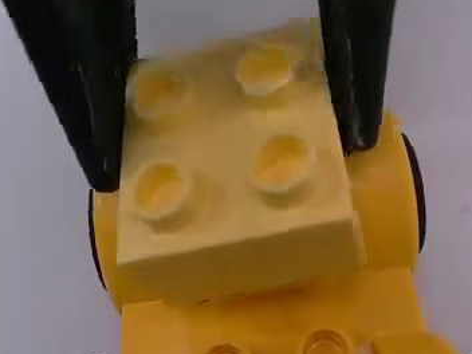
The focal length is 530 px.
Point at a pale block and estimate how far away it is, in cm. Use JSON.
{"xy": [235, 169], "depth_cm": 7.2}
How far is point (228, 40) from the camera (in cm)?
8.4
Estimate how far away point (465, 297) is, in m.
0.112
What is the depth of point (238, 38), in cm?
8.4
